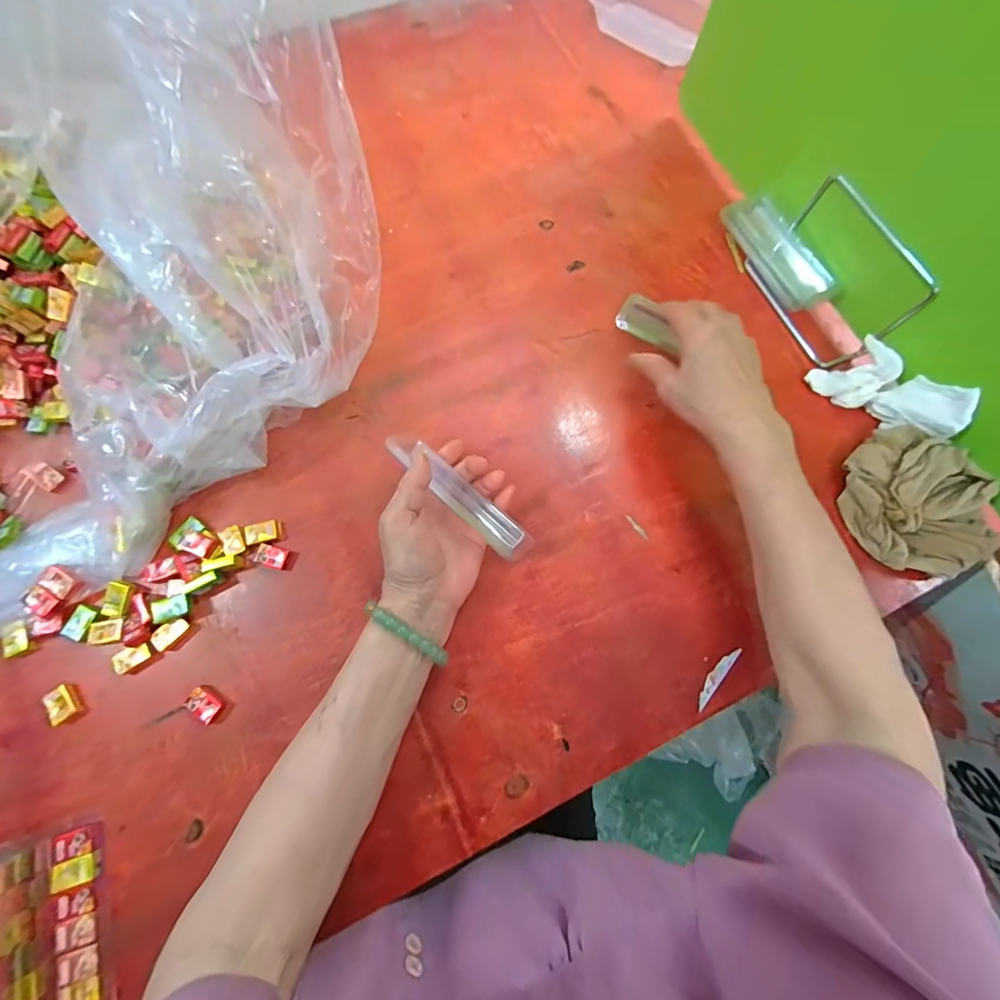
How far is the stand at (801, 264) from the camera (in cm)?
41.0
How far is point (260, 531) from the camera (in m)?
0.354
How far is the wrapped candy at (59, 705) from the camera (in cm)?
31.7
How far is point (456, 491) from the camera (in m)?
0.320
